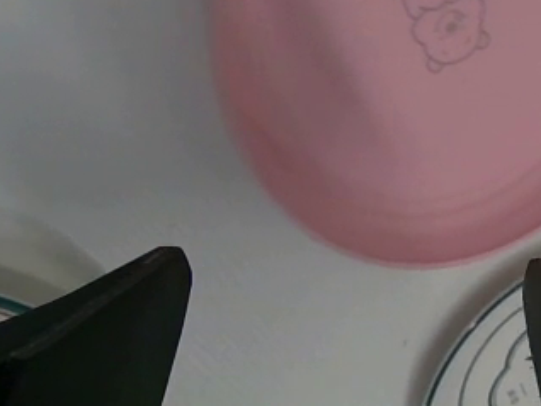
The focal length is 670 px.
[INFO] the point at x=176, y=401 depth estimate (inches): 12
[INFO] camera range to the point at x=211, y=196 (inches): 10
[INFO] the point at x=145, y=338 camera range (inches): 5
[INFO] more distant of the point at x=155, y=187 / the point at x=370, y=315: point at x=370, y=315
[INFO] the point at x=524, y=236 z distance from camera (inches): 11
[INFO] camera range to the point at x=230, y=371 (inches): 12
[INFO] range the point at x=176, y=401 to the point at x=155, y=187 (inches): 4
